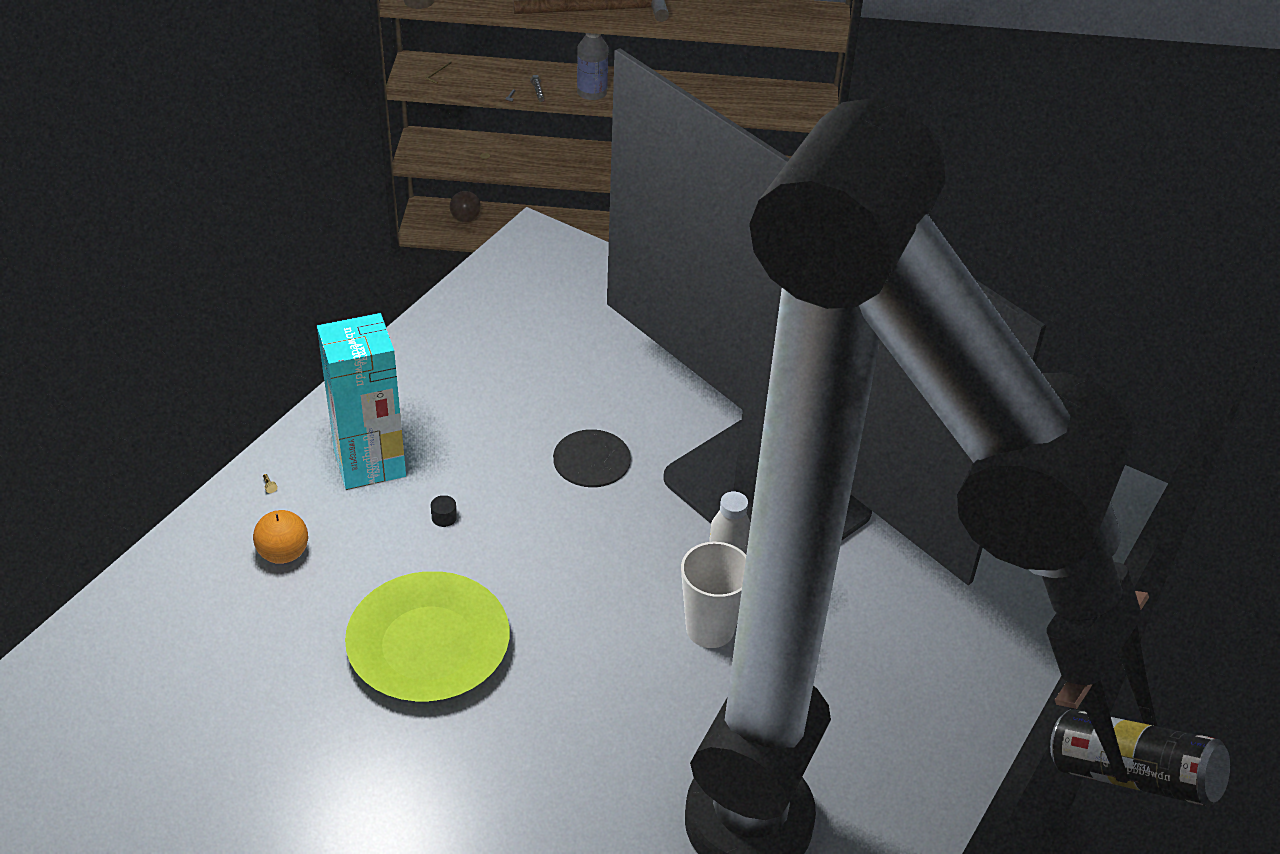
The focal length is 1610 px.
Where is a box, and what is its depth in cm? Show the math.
Position in the image: (362, 400)
Endpoints: (328, 406), (398, 396)
Size in the image = sqrt((398 - 328)**2 + (406 - 396)**2) = 71 px
Physical size ~ 8.0 cm
Depth = focal length * physical size / size in the image = 1610 * 8.0 / 71 = 181.4 cm
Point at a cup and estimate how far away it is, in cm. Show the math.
Position in the image: (712, 577)
Endpoints: (702, 646), (716, 542)
Size in the image = sqrt((716 - 702)**2 + (646 - 542)**2) = 105 px
Physical size ~ 11.6 cm
Depth = focal length * physical size / size in the image = 1610 * 11.6 / 105 = 177.9 cm
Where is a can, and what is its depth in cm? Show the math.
Position in the image: (1144, 758)
Endpoints: (1052, 735), (1228, 776)
Size in the image = sqrt((1228 - 1052)**2 + (776 - 735)**2) = 181 px
Physical size ~ 13.9 cm
Depth = focal length * physical size / size in the image = 1610 * 13.9 / 181 = 123.6 cm
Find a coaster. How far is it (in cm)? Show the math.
Position in the image: (591, 458)
Endpoints: (553, 458), (630, 458)
Size in the image = 630 - 553 = 77 px
Physical size ~ 9.5 cm
Depth = focal length * physical size / size in the image = 1610 * 9.5 / 77 = 198.6 cm
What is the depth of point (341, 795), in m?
1.65
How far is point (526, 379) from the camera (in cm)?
210.1
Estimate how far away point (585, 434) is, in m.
2.03
